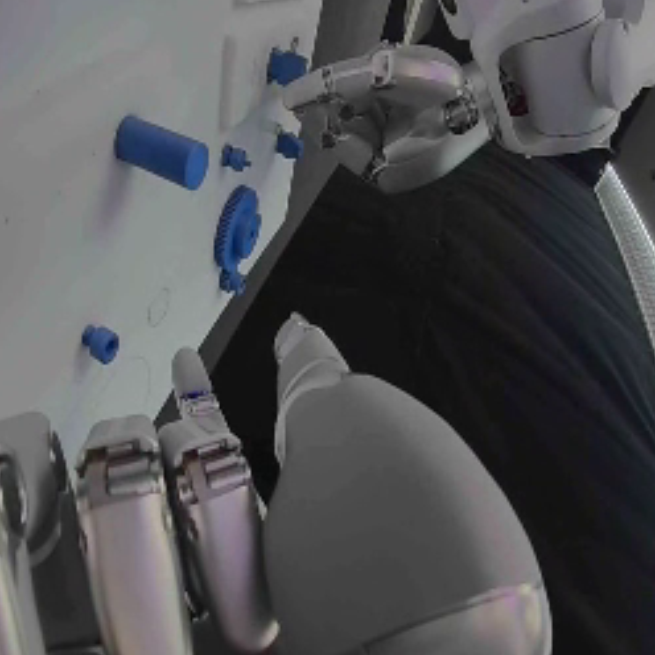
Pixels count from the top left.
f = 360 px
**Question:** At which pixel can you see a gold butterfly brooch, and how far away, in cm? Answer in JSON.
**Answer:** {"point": null, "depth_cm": null}

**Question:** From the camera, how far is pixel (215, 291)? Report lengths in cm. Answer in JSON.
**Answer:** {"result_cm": 32}

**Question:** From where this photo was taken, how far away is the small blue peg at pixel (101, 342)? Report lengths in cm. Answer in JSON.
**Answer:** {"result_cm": 14}

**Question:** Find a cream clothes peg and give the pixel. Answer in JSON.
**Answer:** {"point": null}

